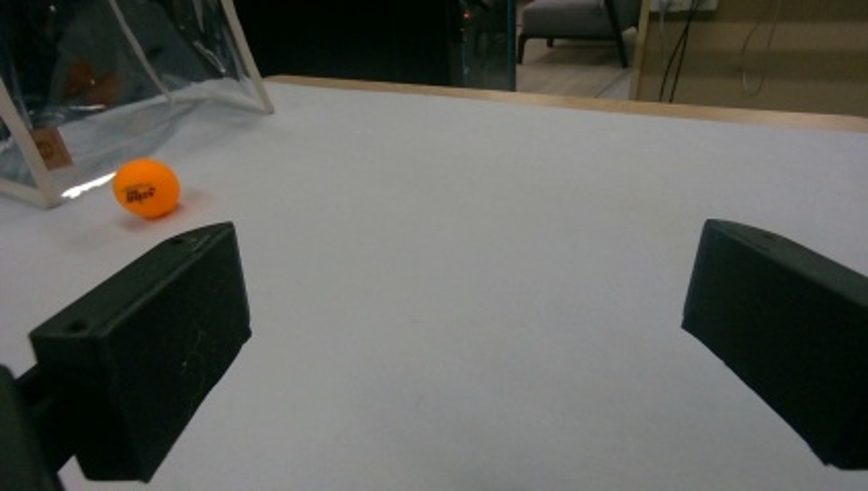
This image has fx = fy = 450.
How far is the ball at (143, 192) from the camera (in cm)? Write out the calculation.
Physical span ≈ 4.0 cm
Edges: (126, 210), (169, 166)
Span in pixels = √((169 - 126)² + (210 - 166)²) = 62 px
Distance = focal length · physical span / span in pixels = 450 · 4.0 / 62 = 29.0 cm
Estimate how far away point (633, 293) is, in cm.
20.3
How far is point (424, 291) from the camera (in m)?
0.22
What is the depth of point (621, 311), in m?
0.19
